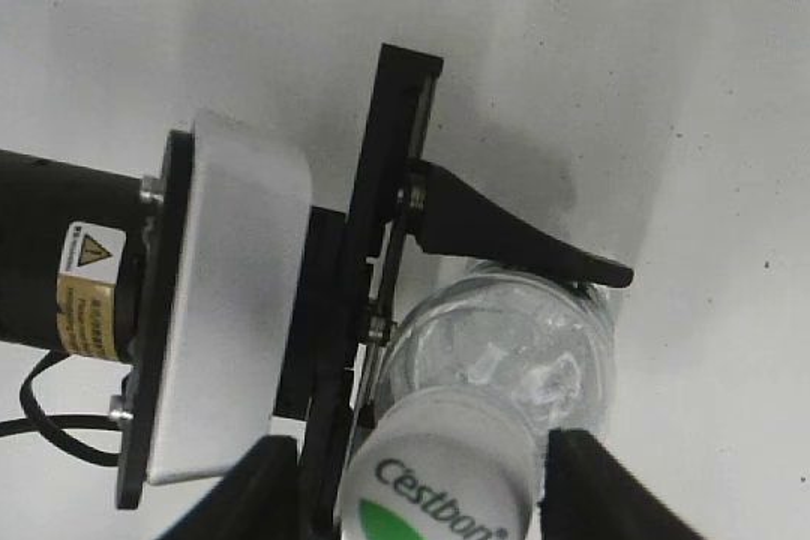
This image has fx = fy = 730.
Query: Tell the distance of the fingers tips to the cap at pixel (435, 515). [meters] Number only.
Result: 0.008
